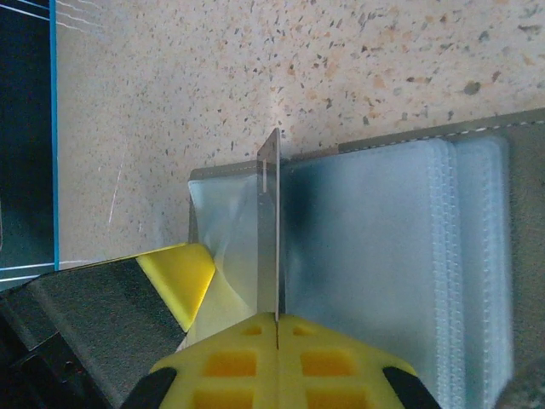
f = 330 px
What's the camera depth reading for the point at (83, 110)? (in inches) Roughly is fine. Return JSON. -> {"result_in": 15}
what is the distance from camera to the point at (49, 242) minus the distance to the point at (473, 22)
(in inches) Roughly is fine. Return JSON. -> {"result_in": 20}
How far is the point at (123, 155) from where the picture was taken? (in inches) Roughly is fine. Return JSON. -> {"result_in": 11}
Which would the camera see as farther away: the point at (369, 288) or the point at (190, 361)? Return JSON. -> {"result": "point at (369, 288)"}
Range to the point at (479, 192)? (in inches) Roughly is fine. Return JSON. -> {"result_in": 3}
